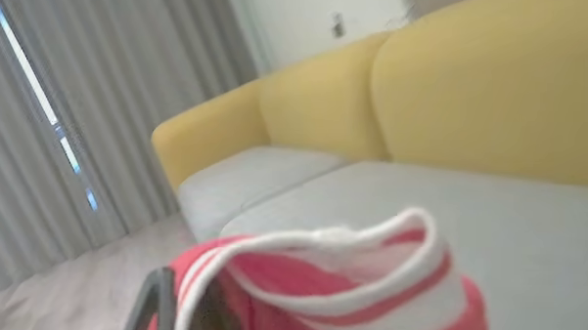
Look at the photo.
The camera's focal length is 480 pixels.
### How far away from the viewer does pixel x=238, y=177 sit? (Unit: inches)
roughly 78 in

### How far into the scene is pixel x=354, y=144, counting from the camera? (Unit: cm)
roughly 177 cm

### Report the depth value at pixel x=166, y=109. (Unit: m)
roughly 3.45 m

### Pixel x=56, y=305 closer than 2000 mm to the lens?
no

